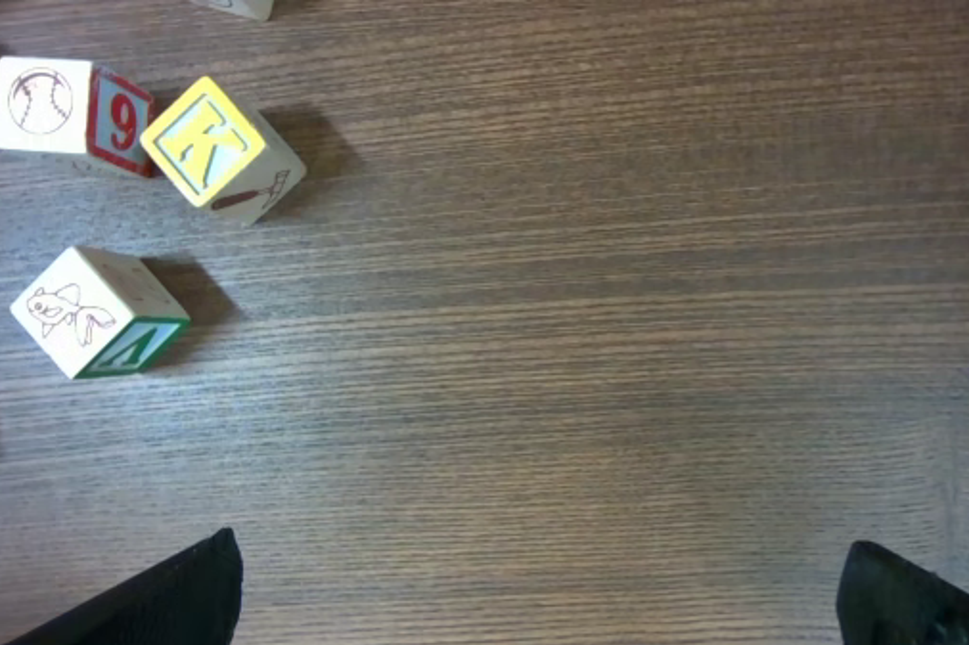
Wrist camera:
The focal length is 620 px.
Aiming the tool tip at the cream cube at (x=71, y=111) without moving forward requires 0.146 m to the left and 0.057 m up.
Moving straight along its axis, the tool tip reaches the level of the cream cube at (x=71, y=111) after 0.130 m.
